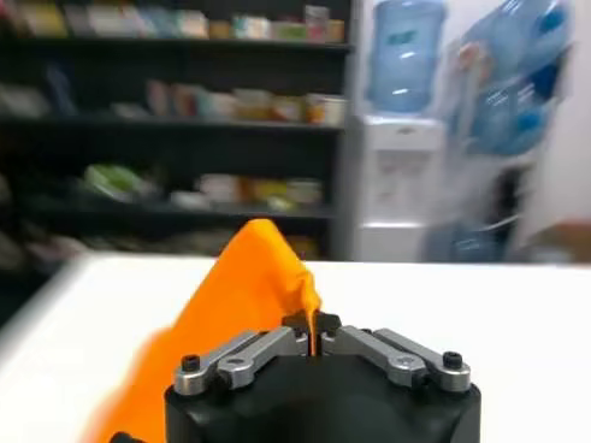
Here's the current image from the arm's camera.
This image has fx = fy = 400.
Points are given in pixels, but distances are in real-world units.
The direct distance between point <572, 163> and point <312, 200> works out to 134 centimeters.
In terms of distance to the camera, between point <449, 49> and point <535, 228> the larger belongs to point <535, 228>.
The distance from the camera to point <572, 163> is 200 centimeters.
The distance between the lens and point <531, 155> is 195 centimeters.
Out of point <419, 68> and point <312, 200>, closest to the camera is point <419, 68>.
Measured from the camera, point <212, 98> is 172 centimeters away.
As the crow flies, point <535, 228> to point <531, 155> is 43 centimeters.
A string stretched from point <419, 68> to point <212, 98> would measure 86 centimeters.
